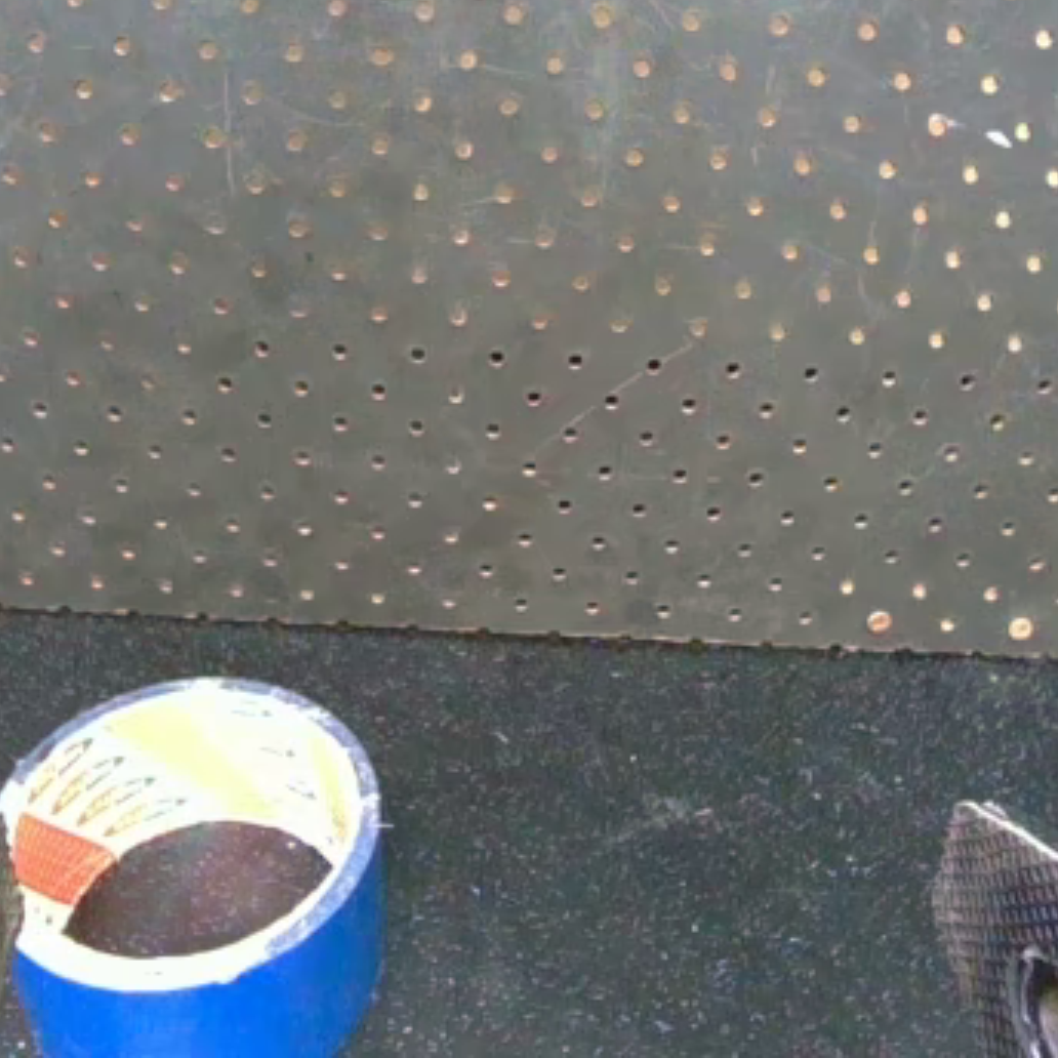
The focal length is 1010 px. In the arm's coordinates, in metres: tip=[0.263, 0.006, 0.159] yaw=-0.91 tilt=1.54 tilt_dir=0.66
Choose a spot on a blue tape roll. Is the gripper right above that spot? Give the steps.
Blue tape roll: pixel (272, 998)
Where the gripper would land: below the image
Error right in the image ≈ -0.040 m
Error up in the image ≈ 0.055 m
Image right, in the arm's axes = (cos(yaw), sin(yaw)) = (cos(-0.91), sin(-0.91)) = (0.614, -0.790)
Image up, in the arm's axes = (-sin(yaw), cos(yaw)) = (0.790, 0.614)
Move = error right × image right + error up × image up = -0.040 × (0.614, -0.790) + 0.055 × (0.790, 0.614) = (0.019, 0.065) m
New position = tip + move = (0.263, 0.006) + (0.019, 0.065) = (0.282, 0.071) m
Length of the move = √(0.019² + 0.065²) = 0.068 m
Lined up (within 0.02 m)? 0.068 ≥ 0.02, so no
